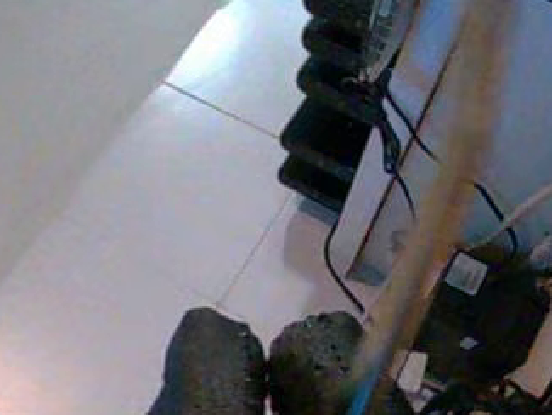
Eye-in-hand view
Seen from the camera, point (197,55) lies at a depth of 107.2 cm.
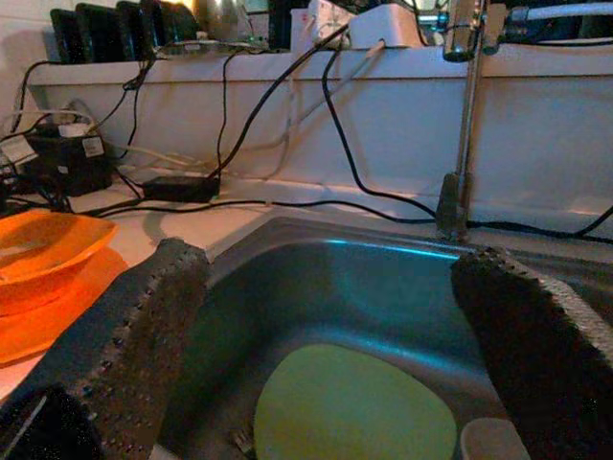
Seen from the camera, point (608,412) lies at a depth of 5.8 cm.
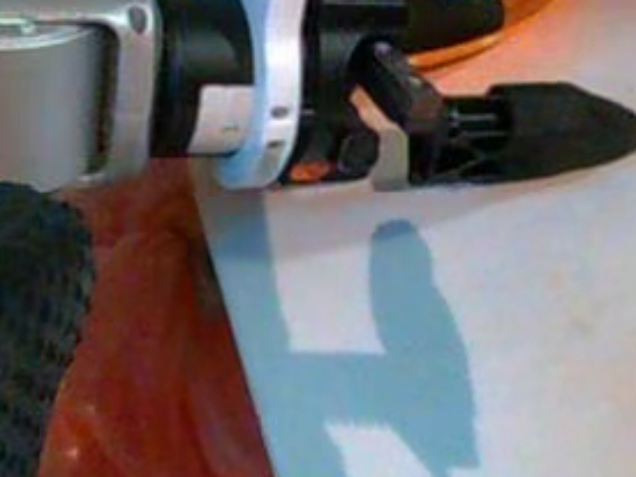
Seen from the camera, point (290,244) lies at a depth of 27.9 cm.
